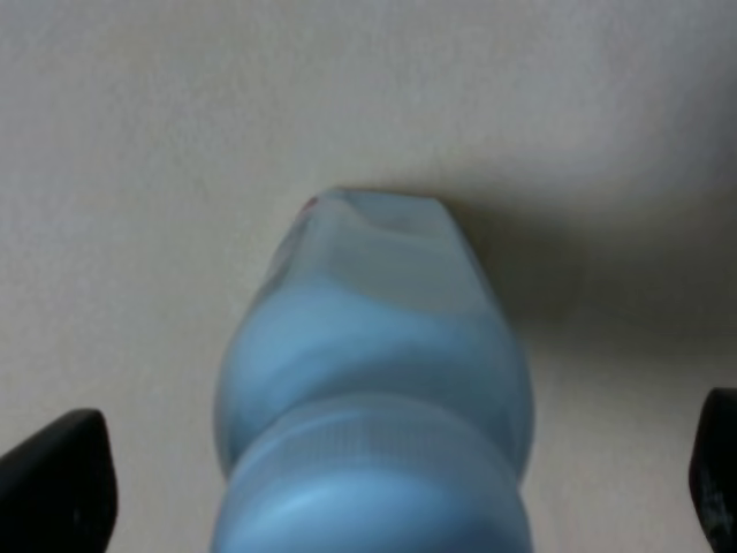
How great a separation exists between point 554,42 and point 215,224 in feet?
0.330

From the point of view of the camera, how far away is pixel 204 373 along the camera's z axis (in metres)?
0.199

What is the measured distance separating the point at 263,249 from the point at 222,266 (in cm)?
1.2

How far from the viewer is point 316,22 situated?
7.09 inches

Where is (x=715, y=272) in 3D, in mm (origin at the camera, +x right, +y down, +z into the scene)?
(95, 0, 193)

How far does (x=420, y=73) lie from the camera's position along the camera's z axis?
0.599 feet

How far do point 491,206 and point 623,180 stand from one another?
0.036m

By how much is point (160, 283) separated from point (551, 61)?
0.392 feet

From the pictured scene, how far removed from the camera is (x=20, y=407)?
201 millimetres

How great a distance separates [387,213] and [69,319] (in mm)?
95

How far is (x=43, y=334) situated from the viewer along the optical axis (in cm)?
19.5

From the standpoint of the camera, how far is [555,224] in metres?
0.192

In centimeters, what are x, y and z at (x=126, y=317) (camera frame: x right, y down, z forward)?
(-6.7, 1.3, 19.5)

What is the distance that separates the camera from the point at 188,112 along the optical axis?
18.4cm

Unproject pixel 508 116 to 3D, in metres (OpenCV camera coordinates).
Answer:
(0.037, -0.041, 0.185)

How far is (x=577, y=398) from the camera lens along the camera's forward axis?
0.200m

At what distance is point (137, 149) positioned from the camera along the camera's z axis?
0.186m

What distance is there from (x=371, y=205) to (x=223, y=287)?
0.160 ft
